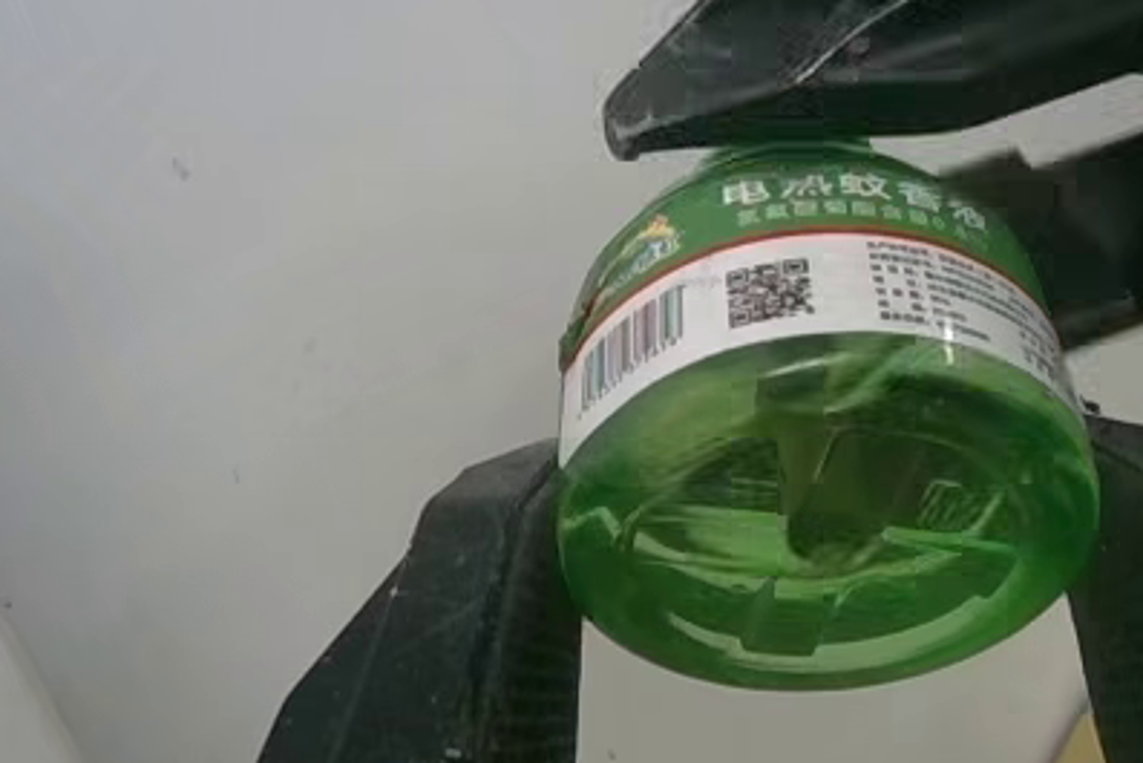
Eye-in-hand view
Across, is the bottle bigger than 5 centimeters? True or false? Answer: False.
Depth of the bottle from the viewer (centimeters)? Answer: About 8.2 centimeters.
